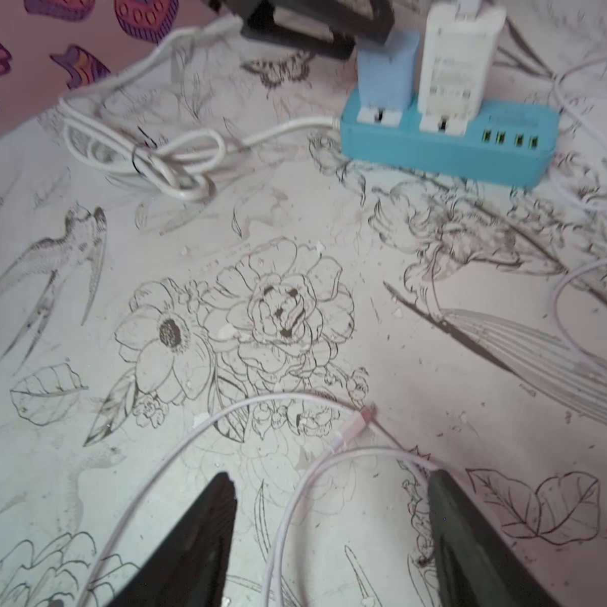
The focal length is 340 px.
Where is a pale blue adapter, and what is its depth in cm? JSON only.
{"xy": [386, 61], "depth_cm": 24.1}
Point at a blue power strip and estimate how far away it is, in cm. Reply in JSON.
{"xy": [505, 148], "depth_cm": 24.4}
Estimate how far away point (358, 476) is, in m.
0.194
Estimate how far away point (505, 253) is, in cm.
24.0
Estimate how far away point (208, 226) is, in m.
0.283
